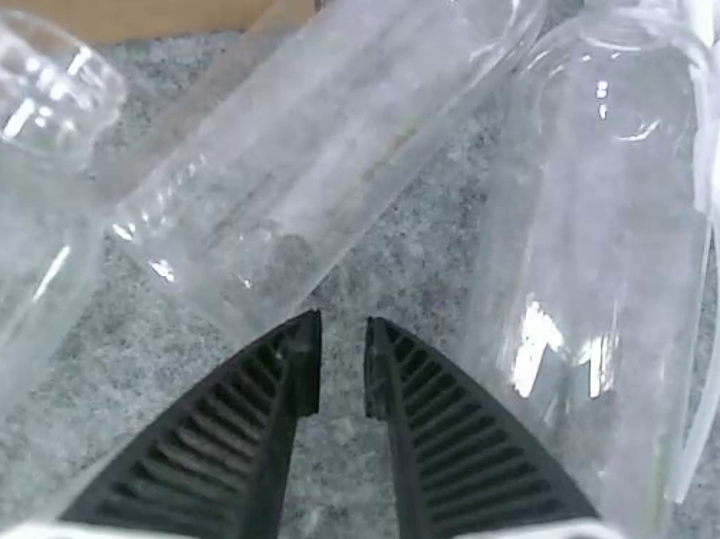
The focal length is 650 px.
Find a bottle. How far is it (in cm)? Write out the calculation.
Location: (579, 326)
Opposite edges: (484, 221), (705, 255)
Size in the image = √((705 - 484)² + (255 - 221)²) = 224 px
Physical size ≈ 5.0 cm
Depth = focal length · physical size / size in the image = 650 · 5.0 / 224 = 14.5 cm
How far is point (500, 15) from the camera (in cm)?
15.4
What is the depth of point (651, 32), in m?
0.154
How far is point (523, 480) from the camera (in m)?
0.093
